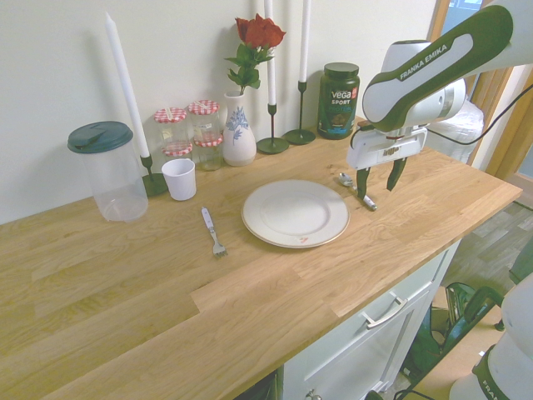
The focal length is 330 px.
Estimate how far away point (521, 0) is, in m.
0.37
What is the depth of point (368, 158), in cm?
72.1
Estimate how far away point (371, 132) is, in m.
0.70
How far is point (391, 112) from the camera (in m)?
0.53
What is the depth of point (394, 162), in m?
0.80
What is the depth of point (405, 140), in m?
0.74
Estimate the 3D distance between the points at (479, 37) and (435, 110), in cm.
16.9
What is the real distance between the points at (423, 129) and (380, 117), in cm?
23.5
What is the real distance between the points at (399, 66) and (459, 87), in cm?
11.3
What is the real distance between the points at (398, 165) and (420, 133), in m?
0.09
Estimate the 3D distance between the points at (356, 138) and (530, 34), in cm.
34.5
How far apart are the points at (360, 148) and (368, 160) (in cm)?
4.5
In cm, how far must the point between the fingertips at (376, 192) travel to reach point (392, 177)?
5.4
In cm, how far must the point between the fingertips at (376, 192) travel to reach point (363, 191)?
5.8
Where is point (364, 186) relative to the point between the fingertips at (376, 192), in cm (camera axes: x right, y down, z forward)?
-4.4, -1.3, -4.8
